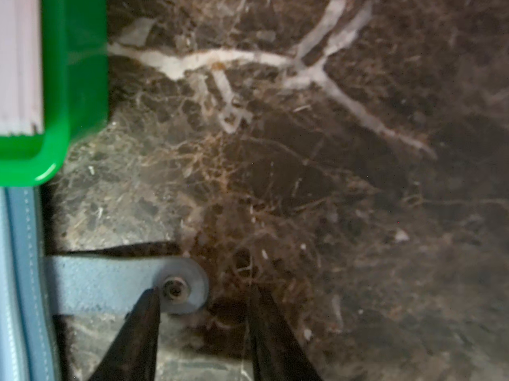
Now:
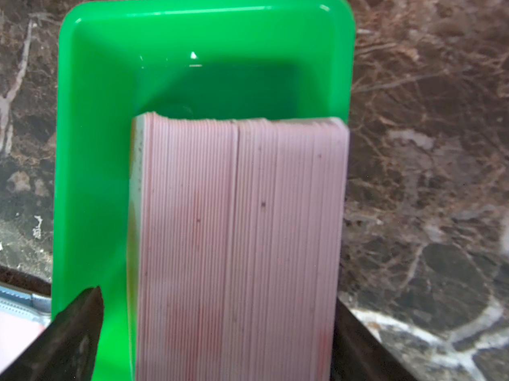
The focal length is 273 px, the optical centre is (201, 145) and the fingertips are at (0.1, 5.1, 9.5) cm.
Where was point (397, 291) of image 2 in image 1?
[235, 16]
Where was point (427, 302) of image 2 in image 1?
[269, 15]
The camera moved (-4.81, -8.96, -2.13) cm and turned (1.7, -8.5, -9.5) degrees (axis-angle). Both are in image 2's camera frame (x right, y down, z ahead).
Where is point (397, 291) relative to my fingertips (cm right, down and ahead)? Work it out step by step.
Same point in image 1: (235, 16)
Lens distortion: small
With the camera's turn undone = (235, 16) rotated by (-1.7, 8.5, 9.5) degrees = (297, 32)
Shift in y = 32 - 291 = -259 px
Pixels from centre = 32 - 145 = -113 px
Depth = (focal length * move down - pixels from centre * move ahead) / shift = (273 * (-8.96) - (-113) * (-2.13)) / (-259) = (-2446.08 - 240.69) / (-259) = -2686.77 / (-259) = 10.4 cm
Right of the camera: about 7.5 cm
Down from the camera: about 5.2 cm
Offset = (right, down, depth) - fingertips = (7.5, 5.2, 10.4) - (0.1, 5.1, 9.5) = (7.4, 0.1, 0.9) cm
Would the fingertips close on that exact spot? no
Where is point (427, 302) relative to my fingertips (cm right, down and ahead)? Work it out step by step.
Same point in image 1: (269, 15)
Lens distortion: small
With the camera's turn undone = (269, 15) rotated by (-1.7, 8.5, 9.5) degrees = (334, 35)
Shift in y = 35 - 302 = -267 px
Pixels from centre = 35 - 145 = -110 px
Depth = (focal length * move down - pixels from centre * move ahead) / shift = (273 * (-8.96) - (-110) * (-2.13)) / (-267) = (-2446.08 - 234.3) / (-267) = -2680.38 / (-267) = 10.0 cm
Right of the camera: about 8.3 cm
Down from the camera: about 5.4 cm
Offset = (right, down, depth) - fingertips = (8.3, 5.4, 10.0) - (0.1, 5.1, 9.5) = (8.2, 0.3, 0.5) cm
Would the fingertips close on that exact spot? no
